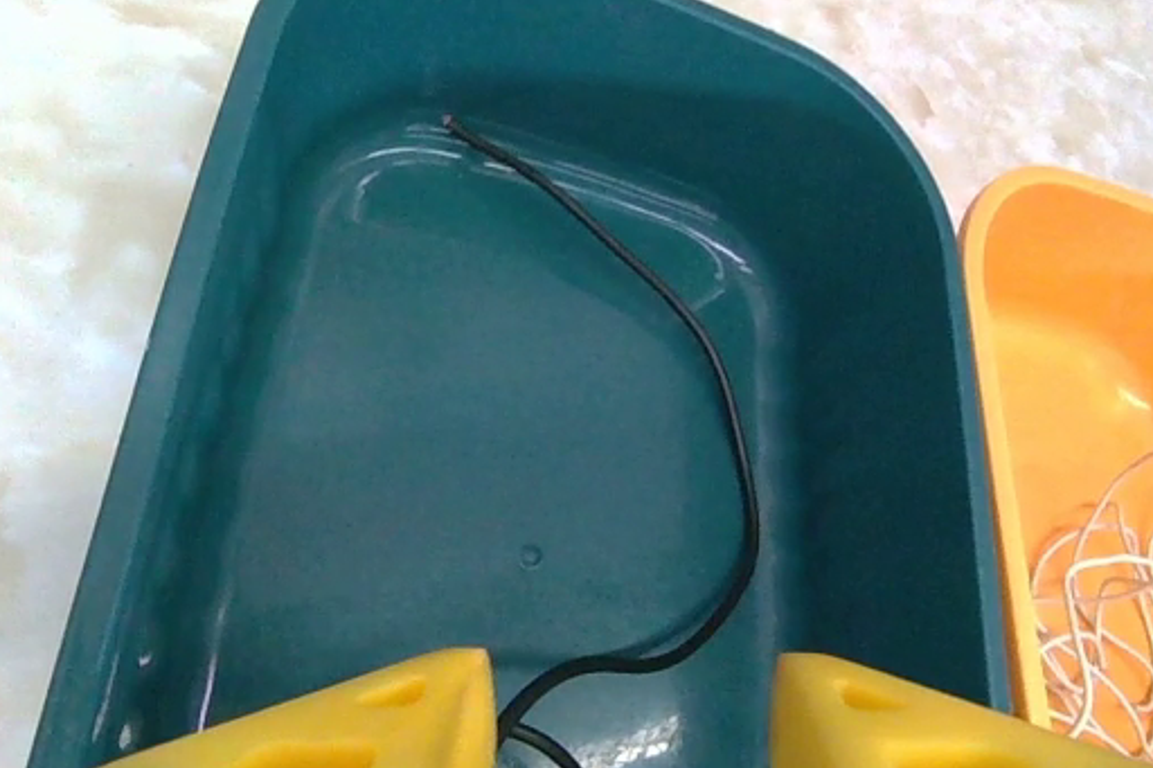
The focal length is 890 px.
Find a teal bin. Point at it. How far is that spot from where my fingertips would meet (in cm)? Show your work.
Where the fingertips would meet: pixel (634, 695), depth ≈ 9.4 cm
Teal bin: pixel (424, 426), depth ≈ 21.1 cm
Ahead = object depth − fingertip depth = 21.1 − 9.4 = 11.7 cm
Right of the fingertips ≈ -4.9 cm
Down from the fingertips ≈ -2.1 cm
Straight-line distance = √(ahead² + right² + down²) = √(11.7² + (-4.9)² + (-2.1)²) = 12.9 cm
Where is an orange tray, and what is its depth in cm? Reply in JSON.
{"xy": [1133, 329], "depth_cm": 30.9}
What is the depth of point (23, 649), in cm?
16.6
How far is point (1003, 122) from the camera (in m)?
0.360
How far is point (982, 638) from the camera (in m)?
0.179
